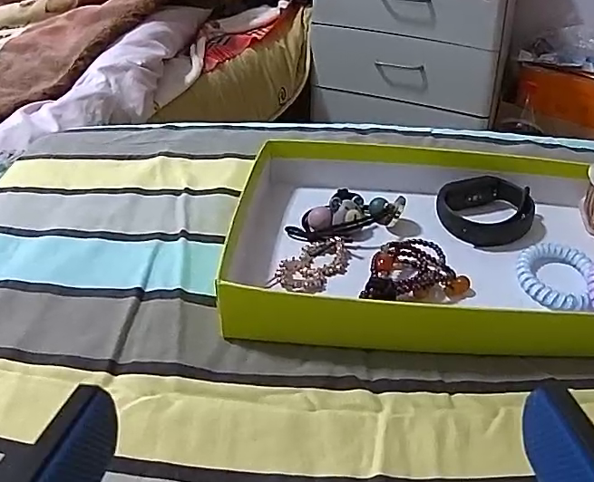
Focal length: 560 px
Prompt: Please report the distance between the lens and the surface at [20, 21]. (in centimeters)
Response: 102.9cm

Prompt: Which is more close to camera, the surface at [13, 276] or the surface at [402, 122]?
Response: the surface at [13, 276]

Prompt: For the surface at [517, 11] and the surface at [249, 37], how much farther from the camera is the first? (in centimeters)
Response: 27.1cm

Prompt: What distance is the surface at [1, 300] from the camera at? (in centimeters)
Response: 28.2cm

